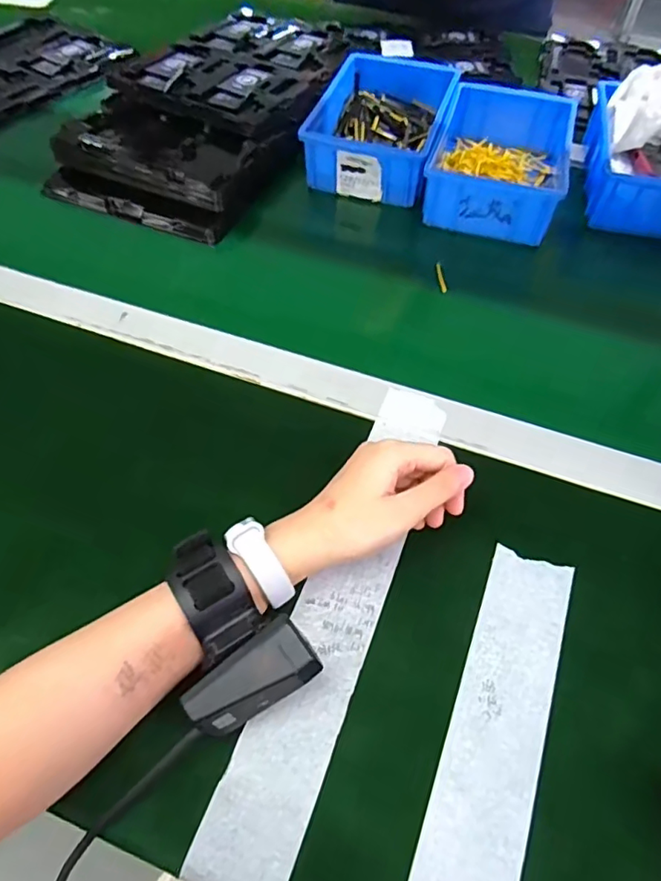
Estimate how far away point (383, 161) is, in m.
0.607
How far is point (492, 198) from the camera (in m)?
0.572
